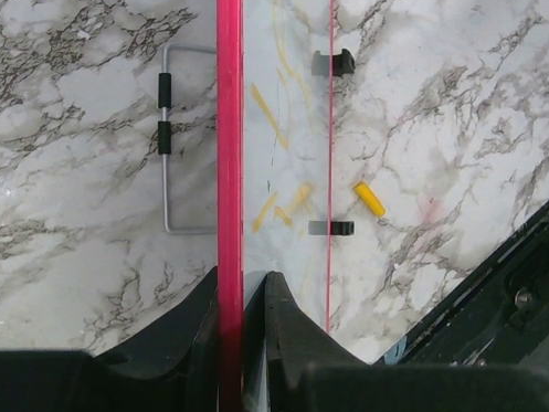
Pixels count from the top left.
Report the depth value at pixel column 180, row 57.
=> Approximately 0.354 metres.
Report the depth value at pixel column 245, row 316.
=> Approximately 0.109 metres.
Report the depth value at pixel column 207, row 126.
=> Approximately 0.365 metres.
Report the depth value at pixel column 435, row 217.
=> Approximately 0.481 metres.
